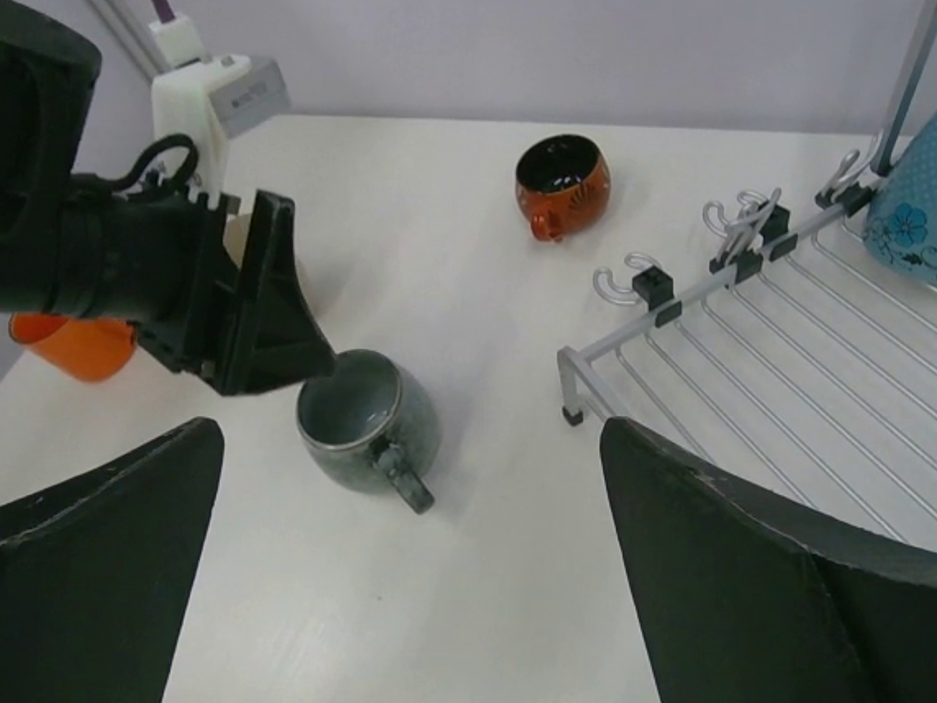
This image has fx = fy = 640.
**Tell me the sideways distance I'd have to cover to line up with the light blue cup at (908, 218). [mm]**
303 millimetres to the right.

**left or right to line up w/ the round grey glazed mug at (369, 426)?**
Left.

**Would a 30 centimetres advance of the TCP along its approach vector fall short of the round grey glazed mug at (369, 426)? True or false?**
False.

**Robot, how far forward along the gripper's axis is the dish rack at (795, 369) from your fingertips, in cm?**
19.0 centimetres.

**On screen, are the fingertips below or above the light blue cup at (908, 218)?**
Below.

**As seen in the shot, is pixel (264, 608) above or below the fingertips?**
Below.

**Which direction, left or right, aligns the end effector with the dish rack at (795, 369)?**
Right.

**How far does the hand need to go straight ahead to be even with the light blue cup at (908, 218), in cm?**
23.0 centimetres.

